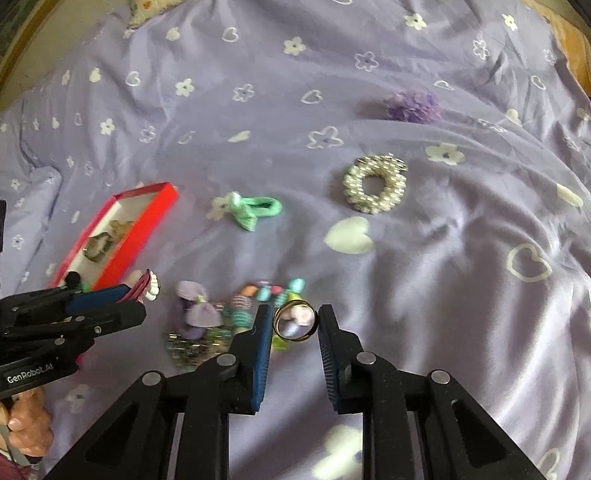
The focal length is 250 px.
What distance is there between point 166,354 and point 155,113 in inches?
20.42

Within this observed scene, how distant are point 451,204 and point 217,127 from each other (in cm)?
39.4

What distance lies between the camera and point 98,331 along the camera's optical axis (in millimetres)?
111

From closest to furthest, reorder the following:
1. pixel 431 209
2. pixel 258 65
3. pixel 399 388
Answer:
pixel 399 388 → pixel 431 209 → pixel 258 65

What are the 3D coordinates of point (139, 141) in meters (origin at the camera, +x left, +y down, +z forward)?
(0.359, -0.232, 0.467)

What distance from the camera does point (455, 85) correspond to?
0.325 metres

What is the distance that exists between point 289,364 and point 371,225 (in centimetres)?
11.9

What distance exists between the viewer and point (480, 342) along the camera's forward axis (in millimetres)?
97

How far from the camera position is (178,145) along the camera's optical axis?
1.379 feet

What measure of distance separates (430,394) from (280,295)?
0.412 feet

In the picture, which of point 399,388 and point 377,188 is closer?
point 399,388

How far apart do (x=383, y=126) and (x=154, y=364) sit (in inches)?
13.59

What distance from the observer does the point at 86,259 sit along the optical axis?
0.327m

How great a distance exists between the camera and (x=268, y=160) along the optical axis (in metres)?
0.292

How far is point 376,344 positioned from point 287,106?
0.385 meters

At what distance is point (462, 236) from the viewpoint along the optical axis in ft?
0.522

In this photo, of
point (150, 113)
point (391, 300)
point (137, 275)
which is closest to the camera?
point (391, 300)

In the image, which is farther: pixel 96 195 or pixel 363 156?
pixel 96 195

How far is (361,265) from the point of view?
0.554 ft

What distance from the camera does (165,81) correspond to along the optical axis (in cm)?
41.4

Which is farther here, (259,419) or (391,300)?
(391,300)

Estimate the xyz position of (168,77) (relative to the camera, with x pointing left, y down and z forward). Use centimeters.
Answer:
(27.6, -35.9, 41.3)

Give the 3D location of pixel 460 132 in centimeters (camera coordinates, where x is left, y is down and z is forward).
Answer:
(-20.2, -13.4, 23.8)
